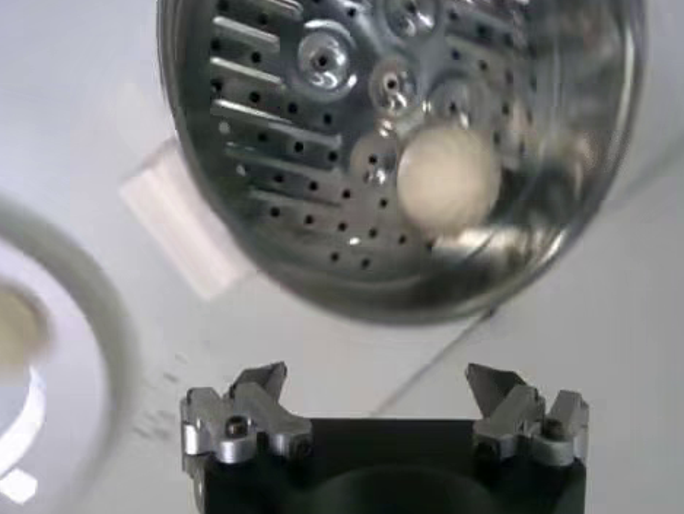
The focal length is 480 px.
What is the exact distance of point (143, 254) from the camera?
17.36 inches

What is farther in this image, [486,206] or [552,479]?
[486,206]

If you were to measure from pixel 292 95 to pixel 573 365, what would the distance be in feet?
1.152

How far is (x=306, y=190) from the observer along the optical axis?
33.9 cm

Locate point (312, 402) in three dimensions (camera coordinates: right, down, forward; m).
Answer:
(-0.032, 0.158, 0.518)

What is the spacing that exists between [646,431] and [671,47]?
42.9cm

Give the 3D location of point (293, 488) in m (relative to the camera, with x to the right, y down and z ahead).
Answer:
(-0.014, 0.065, 0.134)

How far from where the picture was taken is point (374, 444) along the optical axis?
15.2 centimetres

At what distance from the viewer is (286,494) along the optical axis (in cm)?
13.1

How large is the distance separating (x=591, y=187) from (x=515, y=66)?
0.113m

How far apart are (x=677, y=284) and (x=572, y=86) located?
0.742 ft

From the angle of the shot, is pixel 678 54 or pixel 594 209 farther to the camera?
pixel 678 54

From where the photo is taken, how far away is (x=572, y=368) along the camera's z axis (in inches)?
17.47

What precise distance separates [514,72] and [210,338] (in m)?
0.359

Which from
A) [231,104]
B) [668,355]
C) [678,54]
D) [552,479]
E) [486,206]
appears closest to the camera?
[552,479]

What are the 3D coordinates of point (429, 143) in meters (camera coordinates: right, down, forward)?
(0.062, -0.079, 0.335)

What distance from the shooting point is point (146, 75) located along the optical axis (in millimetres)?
419

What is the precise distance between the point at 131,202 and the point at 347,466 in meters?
0.362

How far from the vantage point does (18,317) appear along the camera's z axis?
1.343ft

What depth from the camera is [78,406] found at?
0.438m

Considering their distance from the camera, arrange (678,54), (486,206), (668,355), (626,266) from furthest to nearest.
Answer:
(678,54)
(626,266)
(668,355)
(486,206)

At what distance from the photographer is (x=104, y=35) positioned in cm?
40.5

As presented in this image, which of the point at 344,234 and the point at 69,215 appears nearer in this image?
the point at 344,234
